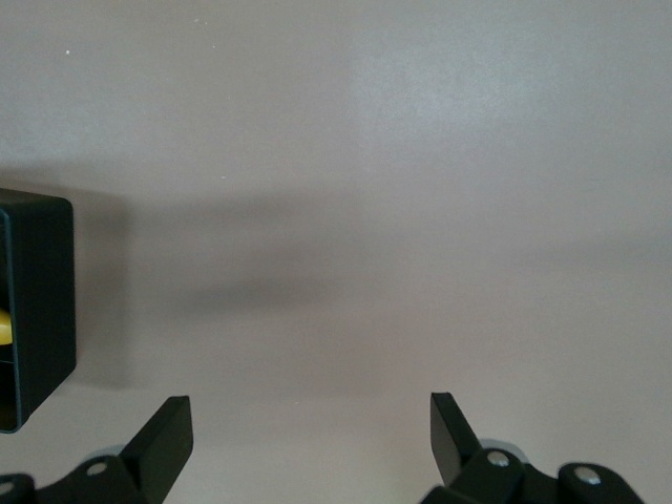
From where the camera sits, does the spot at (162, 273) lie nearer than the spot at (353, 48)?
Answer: No
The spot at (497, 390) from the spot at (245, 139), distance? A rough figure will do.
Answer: 424 millimetres
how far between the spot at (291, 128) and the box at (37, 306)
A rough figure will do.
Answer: 321 millimetres
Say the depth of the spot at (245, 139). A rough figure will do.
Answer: 437 millimetres
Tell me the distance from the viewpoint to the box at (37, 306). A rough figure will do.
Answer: 414 millimetres
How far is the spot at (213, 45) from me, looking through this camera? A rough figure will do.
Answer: 415 millimetres
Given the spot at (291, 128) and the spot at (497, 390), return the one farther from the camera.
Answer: The spot at (497, 390)
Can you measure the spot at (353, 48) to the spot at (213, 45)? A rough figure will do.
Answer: 144 millimetres
